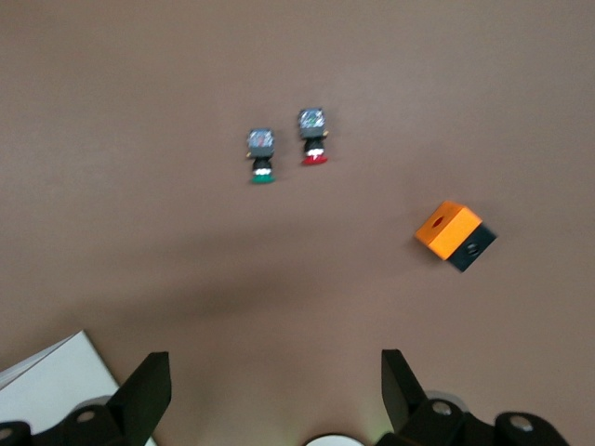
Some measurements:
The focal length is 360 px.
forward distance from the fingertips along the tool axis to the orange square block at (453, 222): 13 inches.
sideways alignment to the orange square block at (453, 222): Right by 9 inches.
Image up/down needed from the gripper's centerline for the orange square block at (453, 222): Up.
